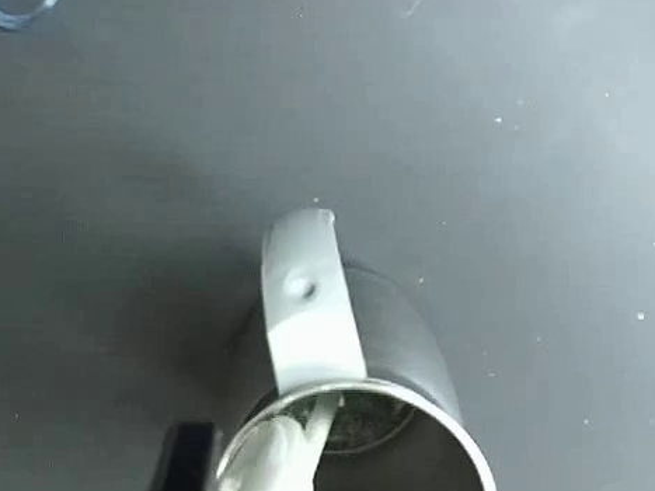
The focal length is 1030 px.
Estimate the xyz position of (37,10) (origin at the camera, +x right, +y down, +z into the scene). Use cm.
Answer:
(-13.7, -11.0, 49.7)

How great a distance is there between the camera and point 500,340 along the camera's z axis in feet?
1.710

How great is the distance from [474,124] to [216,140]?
4.95 inches

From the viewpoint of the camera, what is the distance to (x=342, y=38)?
50.4 centimetres

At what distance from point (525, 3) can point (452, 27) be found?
0.036 meters

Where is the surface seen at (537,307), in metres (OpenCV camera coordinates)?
(0.106, 0.032, 0.520)

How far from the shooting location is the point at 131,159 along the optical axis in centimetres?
50.8

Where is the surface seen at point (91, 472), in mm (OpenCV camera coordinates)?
(-123, 118, 525)

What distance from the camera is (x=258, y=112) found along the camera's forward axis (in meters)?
0.507

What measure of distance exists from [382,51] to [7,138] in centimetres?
18.6

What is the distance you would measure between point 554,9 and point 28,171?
265 mm

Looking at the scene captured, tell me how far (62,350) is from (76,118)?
0.116 metres

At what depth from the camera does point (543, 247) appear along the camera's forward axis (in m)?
0.517

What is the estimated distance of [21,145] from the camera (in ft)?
1.662

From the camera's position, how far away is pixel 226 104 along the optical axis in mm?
506

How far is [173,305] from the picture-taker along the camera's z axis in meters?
0.517

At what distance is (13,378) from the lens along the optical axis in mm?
519

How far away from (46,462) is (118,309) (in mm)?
90
